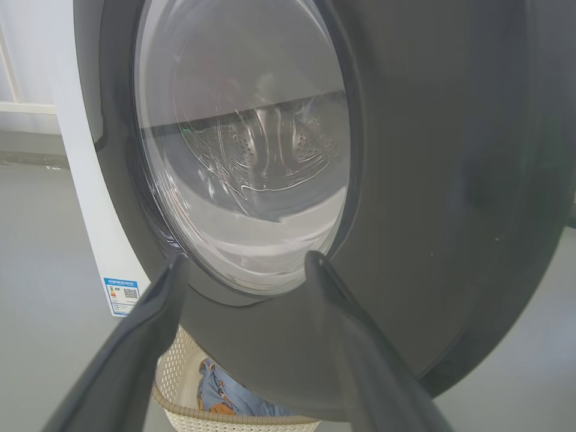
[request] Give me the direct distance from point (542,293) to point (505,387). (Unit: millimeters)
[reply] 424
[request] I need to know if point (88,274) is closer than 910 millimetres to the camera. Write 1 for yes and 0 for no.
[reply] 1
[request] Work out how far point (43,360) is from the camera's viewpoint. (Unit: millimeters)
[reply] 497
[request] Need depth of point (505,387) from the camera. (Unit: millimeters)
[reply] 623
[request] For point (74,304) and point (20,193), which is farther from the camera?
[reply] point (20,193)
